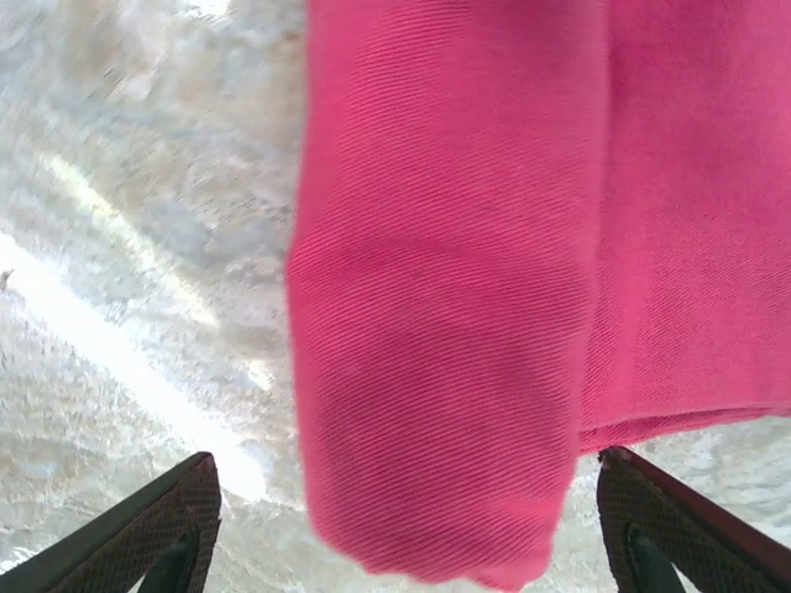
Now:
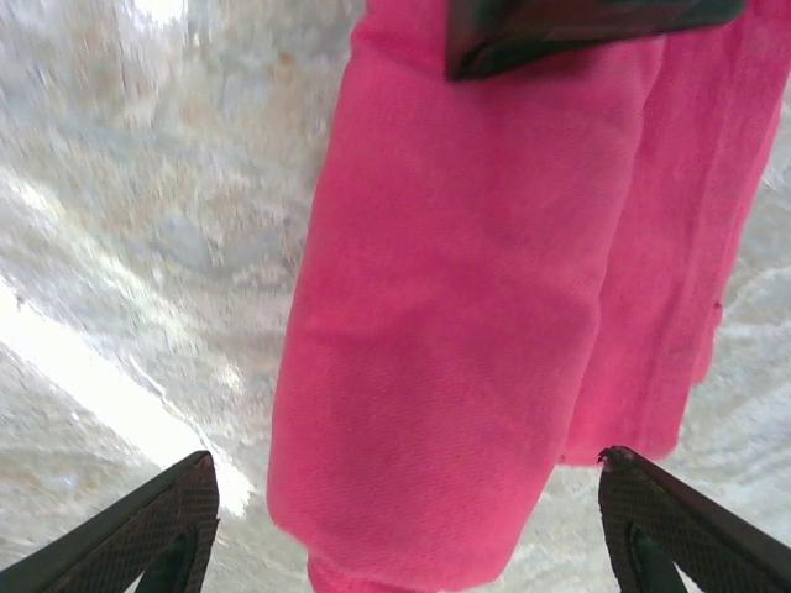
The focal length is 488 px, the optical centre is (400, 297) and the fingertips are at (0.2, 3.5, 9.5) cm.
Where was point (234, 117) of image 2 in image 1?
[234, 97]
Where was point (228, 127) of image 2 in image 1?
[227, 107]
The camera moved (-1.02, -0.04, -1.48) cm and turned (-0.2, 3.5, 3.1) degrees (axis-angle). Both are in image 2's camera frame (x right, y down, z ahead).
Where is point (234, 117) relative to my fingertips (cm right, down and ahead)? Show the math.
In image 1: (234, 97)
Lens distortion: small
With the camera's turn undone = (234, 97) rotated by (0.2, -3.5, -3.1) degrees = (189, 101)
Parallax in x = 189 − 234 = -45 px
Pixels from centre = 189 − 400 = -211 px
Depth = (focal length × move right − pixels from centre × move ahead) / parallax = (488 × (-1.02) − (-211) × (-1.48)) / (-45) = (-497.76 − 312.28) / (-45) = -810.04 / (-45) = 18.0 cm
Right of the camera = (x − centre x) × depth / focal length = (234 − 400) × 18.0 / 488 = -6.1 cm
Down from the camera = (y − centre y) × depth / focal length = (117 − 297) × 18.0 / 488 = -6.6 cm
Offset = (right, down, depth) − fingertips = (-6.1, -6.6, 18.0) − (0.2, 3.5, 9.5) = (-6.3, -10.1, 8.5) cm
Between the fingers? no
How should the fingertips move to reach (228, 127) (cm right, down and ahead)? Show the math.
In image 1: (227, 107)
Lens distortion: small
With the camera's turn undone = (227, 107) rotated by (0.2, -3.5, -3.1) degrees = (182, 111)
Parallax in x = 182 − 228 = -46 px
Pixels from centre = 182 − 400 = -218 px
Depth = (focal length × move right − pixels from centre × move ahead) / parallax = (488 × (-1.02) − (-218) × (-1.48)) / (-46) = (-497.76 − 322.64) / (-46) = -820.4 / (-46) = 17.8 cm
Right of the camera ≈ -6.4 cm
Down from the camera ≈ -6.3 cm
Offset = (right, down, depth) − fingertips = (-6.4, -6.3, 17.8) − (0.2, 3.5, 9.5) = (-6.6, -9.8, 8.3) cm
Between the fingers? no
